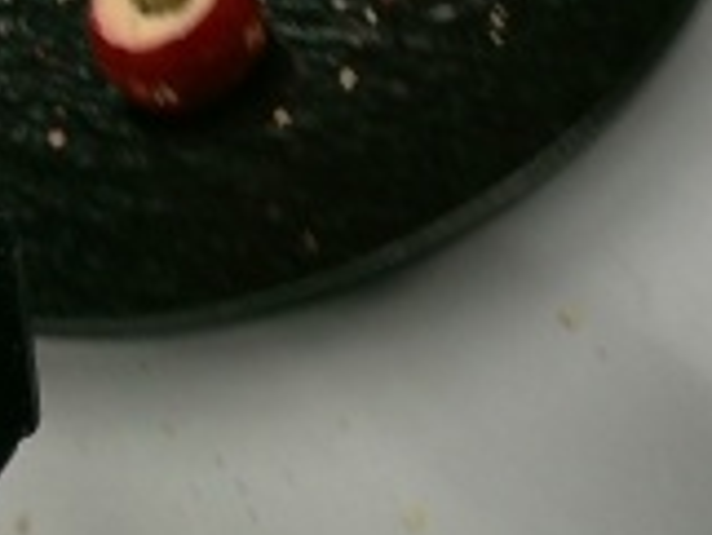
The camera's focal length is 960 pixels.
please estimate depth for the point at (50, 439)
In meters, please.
approx. 0.169 meters
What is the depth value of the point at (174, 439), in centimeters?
approx. 16.3 centimeters
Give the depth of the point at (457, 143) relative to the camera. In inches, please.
approx. 6.0 inches
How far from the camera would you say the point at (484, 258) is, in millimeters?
approx. 163 millimeters
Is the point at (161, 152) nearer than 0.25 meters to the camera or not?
yes
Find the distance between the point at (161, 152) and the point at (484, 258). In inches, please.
approx. 2.4 inches
